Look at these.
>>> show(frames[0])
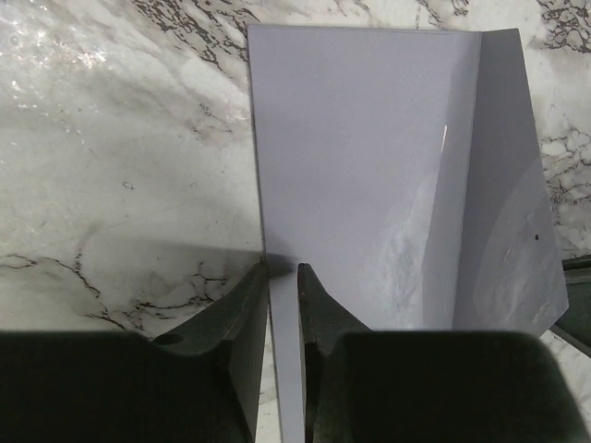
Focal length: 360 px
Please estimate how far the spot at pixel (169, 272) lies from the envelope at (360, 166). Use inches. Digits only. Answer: 3.5
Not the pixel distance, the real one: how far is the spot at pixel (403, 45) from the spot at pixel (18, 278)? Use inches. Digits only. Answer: 6.6
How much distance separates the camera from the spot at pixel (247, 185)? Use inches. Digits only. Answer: 5.5
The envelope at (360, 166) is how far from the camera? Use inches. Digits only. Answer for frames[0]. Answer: 6.2
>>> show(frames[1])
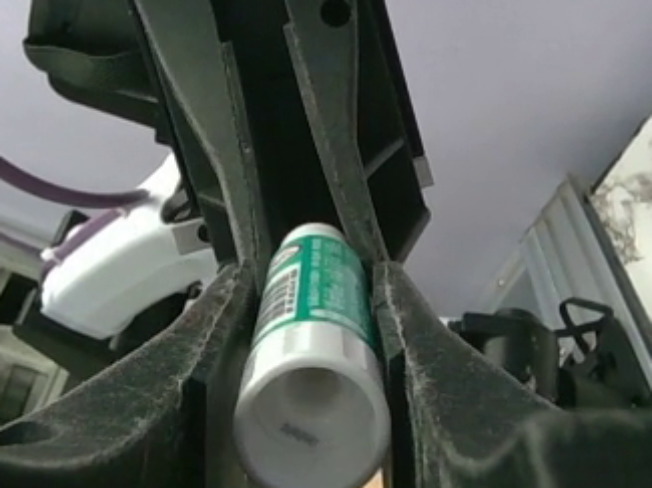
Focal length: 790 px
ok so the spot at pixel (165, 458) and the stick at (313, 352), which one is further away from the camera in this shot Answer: stick at (313, 352)
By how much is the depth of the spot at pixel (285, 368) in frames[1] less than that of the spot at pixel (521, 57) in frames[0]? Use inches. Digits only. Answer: 2.4
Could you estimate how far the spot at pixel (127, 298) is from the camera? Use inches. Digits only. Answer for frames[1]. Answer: 18.7
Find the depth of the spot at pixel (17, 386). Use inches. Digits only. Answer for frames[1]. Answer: 98.9
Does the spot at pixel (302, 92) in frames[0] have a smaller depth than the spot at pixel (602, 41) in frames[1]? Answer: Yes
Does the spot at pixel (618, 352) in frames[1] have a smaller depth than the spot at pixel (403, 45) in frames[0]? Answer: No
